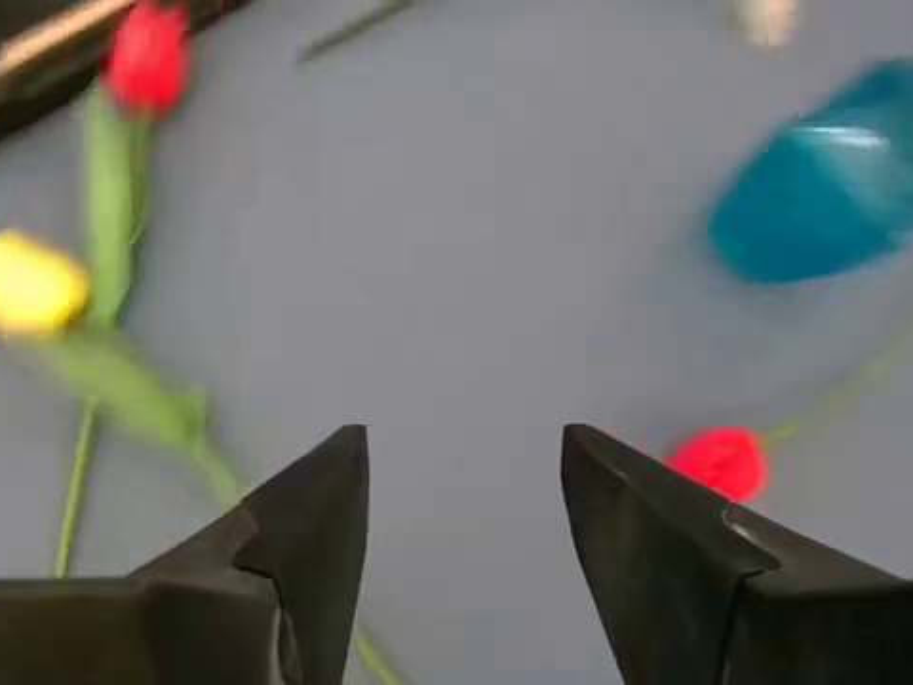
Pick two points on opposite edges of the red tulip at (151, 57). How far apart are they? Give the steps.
Physical span: about 3.5 cm
Edges: (112, 49), (186, 65)
Span in pixels = sqrt((186 - 112)^2 + (65 - 49)^2) = 76 px
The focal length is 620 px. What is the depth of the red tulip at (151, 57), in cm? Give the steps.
Depth = focal length * physical span / span in pixels = 620 * 3.5 / 76 = 28.6 cm
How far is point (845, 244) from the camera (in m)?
0.255
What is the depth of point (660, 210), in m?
0.337
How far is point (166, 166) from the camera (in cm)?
31.4
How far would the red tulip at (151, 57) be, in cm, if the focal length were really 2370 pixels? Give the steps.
Depth = focal length * physical span / span in pixels = 2370 * 3.5 / 76 = 109.1 cm
